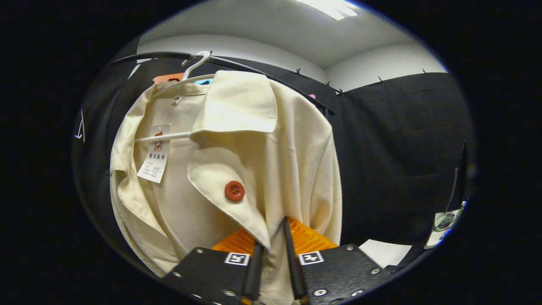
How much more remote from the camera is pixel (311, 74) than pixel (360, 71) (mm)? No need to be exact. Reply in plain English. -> The distance from the camera to pixel (311, 74) minus the distance to pixel (360, 71) comes out to 539 mm.
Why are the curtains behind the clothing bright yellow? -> They aren't yellow; they're black.
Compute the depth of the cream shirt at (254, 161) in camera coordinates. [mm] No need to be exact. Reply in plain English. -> Looking through the camera, the cream shirt at (254, 161) is about 136 mm away.
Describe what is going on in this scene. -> A light-coloured garment hangs on a hanger in front of dark curtains, and a two-jawed gripper reaches in from the bottom of the view. The upper walls and ceiling of the room are pale, with a light overhead.
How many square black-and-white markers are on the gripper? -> There are two markers on the gripper.
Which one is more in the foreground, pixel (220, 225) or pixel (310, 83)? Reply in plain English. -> For pixel (220, 225) versus pixel (310, 83), closer to the camera is pixel (220, 225).
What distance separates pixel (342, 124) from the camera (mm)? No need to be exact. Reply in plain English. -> The distance from the camera to pixel (342, 124) is 1213 mm.
